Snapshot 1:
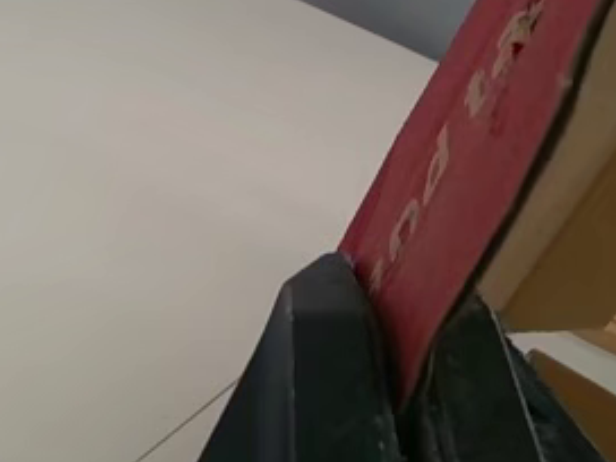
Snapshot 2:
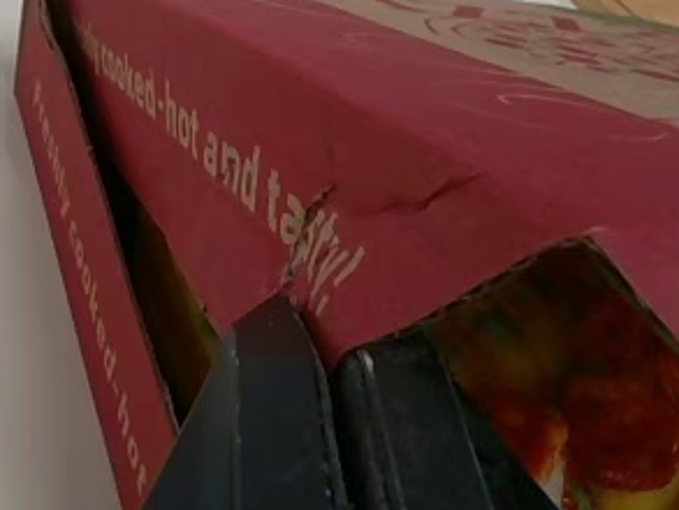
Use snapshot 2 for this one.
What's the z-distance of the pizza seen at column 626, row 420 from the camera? Roughly 8.6 inches.
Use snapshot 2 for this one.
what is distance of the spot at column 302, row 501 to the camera The depth is 2.5 inches.
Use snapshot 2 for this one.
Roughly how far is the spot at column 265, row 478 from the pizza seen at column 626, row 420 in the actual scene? Roughly 6.7 inches in a straight line.
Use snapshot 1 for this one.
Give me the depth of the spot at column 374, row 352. I'd estimate 2.8 inches.
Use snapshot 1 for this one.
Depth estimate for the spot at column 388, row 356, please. About 2.9 inches.
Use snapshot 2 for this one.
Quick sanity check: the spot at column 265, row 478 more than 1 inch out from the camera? Yes
